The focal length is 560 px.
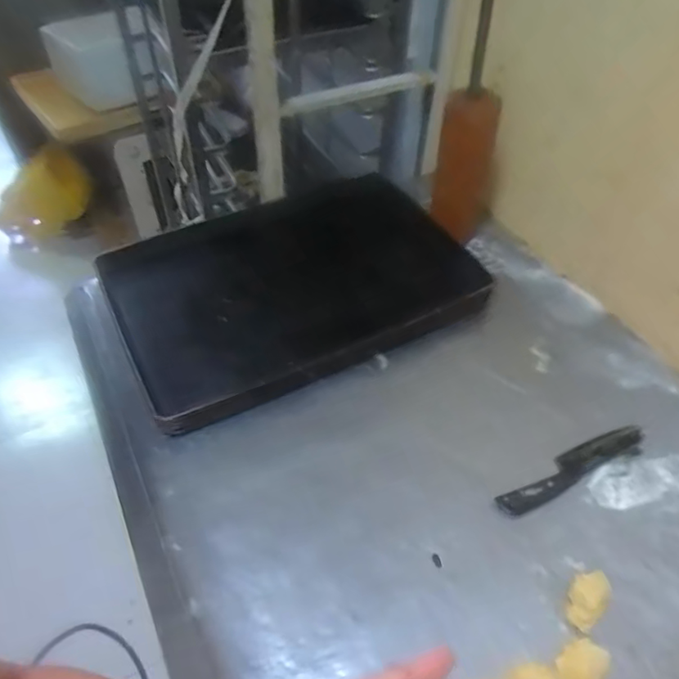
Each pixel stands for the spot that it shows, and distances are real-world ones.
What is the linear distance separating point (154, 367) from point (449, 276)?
1.608 ft

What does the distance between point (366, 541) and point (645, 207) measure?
625 millimetres

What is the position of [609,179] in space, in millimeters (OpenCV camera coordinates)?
(412, -244, 861)

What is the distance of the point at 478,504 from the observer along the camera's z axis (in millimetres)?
729

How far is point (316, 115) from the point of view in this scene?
3.569 ft

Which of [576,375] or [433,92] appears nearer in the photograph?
[576,375]

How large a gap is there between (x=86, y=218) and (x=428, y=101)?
3.918 feet

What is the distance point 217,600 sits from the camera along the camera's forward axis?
2.129ft

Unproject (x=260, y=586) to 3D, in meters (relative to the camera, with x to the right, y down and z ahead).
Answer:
(-0.093, 0.290, 0.663)

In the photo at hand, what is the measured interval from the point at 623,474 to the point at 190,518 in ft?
1.882

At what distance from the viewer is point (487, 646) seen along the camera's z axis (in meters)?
0.624

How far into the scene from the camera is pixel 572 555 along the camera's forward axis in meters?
0.683

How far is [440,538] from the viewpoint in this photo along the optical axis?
69.6cm

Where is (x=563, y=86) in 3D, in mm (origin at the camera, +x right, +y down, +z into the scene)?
(344, -390, 867)

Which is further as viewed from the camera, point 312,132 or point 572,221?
point 312,132

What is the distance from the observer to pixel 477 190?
1054mm

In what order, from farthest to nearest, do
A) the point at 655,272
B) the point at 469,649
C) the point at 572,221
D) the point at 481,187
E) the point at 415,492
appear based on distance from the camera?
the point at 481,187 > the point at 572,221 > the point at 655,272 > the point at 415,492 > the point at 469,649

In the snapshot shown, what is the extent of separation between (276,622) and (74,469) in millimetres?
1232

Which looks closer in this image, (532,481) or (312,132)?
(532,481)

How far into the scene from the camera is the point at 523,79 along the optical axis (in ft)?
3.095

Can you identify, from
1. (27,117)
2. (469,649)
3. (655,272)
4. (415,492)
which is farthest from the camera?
(27,117)

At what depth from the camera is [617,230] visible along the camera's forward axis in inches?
34.89

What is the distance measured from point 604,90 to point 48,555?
5.828 ft
